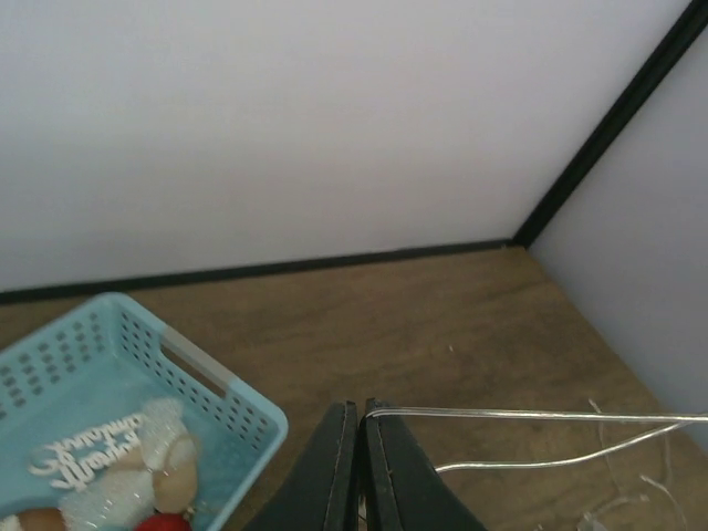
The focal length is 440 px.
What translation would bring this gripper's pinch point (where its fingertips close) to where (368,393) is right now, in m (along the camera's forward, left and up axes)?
(0.409, -0.012, -0.109)

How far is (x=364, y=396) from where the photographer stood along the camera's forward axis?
499 millimetres

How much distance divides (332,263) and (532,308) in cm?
33.9

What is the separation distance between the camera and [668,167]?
661 millimetres

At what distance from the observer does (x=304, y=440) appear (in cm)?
44.2

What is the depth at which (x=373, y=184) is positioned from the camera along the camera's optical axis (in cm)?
59.8

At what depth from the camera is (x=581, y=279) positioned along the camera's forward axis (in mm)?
801

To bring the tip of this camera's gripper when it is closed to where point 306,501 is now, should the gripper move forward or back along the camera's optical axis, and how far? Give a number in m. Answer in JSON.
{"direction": "back", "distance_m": 0.039}

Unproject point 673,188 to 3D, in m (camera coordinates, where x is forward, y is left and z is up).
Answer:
(0.658, -0.483, 0.124)

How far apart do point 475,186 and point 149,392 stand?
54.7cm

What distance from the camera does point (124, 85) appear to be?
14.64 inches

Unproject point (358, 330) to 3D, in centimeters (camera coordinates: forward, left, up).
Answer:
(56.6, -0.1, -7.9)

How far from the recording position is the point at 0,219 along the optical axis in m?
0.413

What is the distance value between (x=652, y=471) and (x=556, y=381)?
15.3 cm

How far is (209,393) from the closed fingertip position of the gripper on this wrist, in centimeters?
33.3

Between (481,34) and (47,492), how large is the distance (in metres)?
0.608

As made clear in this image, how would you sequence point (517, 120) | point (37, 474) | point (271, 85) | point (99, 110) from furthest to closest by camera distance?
point (517, 120) → point (271, 85) → point (99, 110) → point (37, 474)

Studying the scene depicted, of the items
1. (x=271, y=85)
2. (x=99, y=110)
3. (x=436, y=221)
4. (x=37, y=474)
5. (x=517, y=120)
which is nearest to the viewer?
(x=37, y=474)

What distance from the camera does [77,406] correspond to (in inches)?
15.40

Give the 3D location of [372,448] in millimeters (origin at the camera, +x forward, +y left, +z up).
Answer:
(72, -2, -30)

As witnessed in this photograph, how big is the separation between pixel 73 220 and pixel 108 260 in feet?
0.229

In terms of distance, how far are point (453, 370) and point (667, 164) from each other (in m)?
0.470

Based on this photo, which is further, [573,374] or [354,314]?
[573,374]

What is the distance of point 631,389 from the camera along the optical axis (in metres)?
0.648

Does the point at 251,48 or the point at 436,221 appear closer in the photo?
the point at 251,48

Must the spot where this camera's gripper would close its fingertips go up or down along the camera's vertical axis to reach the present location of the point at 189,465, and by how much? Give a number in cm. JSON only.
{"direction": "down", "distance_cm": 13.4}

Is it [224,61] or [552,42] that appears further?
[552,42]
